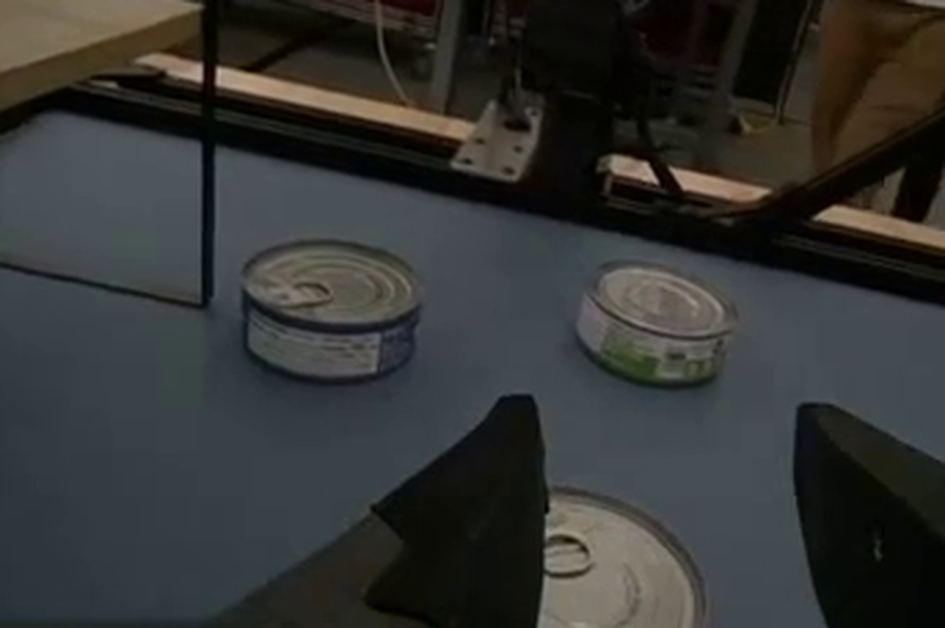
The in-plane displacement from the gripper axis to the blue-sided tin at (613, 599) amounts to 0.8 centimeters to the left and 13.3 centimeters down.
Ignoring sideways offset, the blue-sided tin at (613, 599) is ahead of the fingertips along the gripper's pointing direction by 13.8 centimeters.
